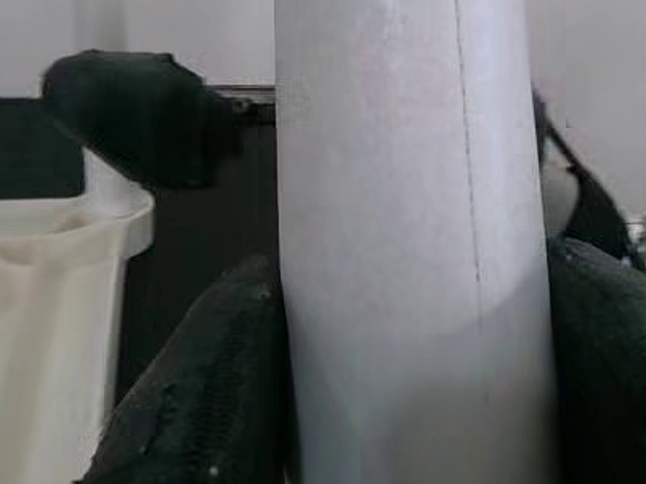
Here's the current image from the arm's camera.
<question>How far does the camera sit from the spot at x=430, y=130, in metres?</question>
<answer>0.07</answer>
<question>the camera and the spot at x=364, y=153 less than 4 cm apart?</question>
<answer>no</answer>
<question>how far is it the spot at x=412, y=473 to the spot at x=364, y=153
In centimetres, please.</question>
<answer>4</answer>
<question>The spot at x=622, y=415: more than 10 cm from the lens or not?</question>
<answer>no</answer>
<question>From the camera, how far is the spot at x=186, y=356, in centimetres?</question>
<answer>7</answer>
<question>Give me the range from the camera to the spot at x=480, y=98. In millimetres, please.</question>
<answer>72</answer>
